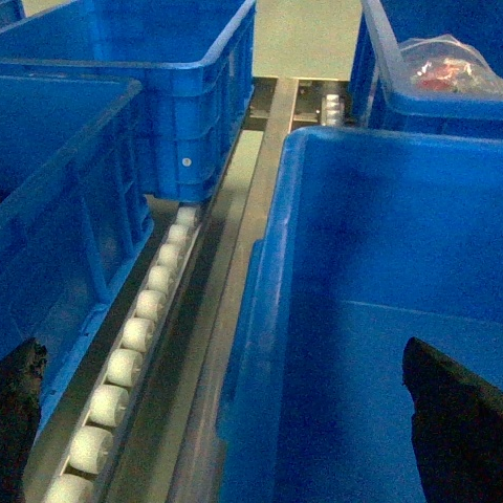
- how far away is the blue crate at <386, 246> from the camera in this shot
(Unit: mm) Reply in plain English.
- I'd say 340 millimeters.
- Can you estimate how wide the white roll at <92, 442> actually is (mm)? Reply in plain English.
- About 28 millimeters across.
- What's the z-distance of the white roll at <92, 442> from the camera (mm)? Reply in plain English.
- Roughly 319 millimeters.
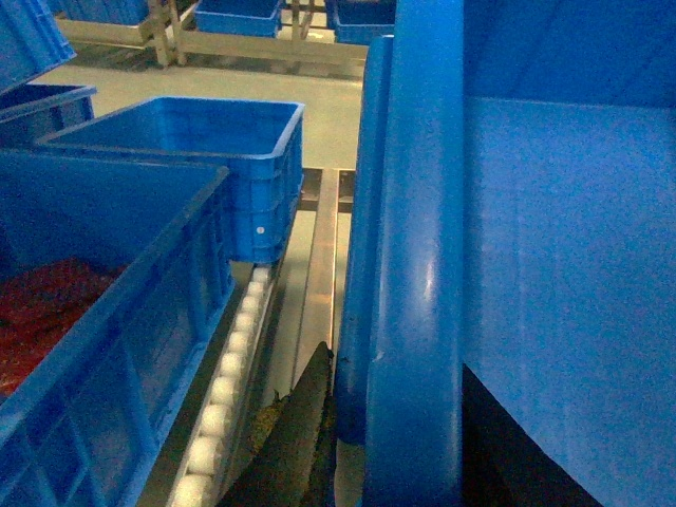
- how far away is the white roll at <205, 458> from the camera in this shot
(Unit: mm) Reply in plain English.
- I'd say 378 millimeters.
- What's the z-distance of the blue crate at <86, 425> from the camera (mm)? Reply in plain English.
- Roughly 261 millimeters.
